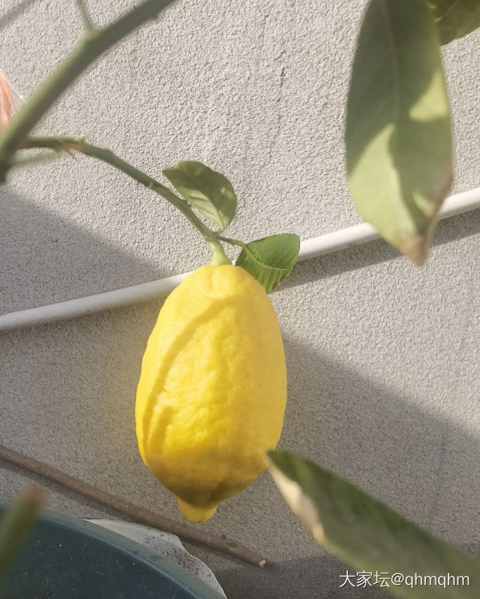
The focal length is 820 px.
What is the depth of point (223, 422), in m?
0.352
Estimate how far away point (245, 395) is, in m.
0.355
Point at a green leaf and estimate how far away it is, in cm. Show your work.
Position in the image: (205, 191)
Edge pixels: (175, 165), (234, 215)
Span in pixels = √((234 - 175)² + (215 - 165)²) = 77 px
Real span ≈ 3.4 cm
Depth = focal length × real span / span in pixels = 820 × 3.4 / 77 = 36.2 cm
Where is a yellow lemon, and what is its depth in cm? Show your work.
Position in the image: (211, 389)
Edge pixels: (195, 519), (227, 265)
Span in pixels = √((227 - 195)² + (519 - 265)²) = 256 px
Real span ≈ 11.2 cm
Depth = focal length × real span / span in pixels = 820 × 11.2 / 256 = 35.9 cm
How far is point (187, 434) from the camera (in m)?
0.355
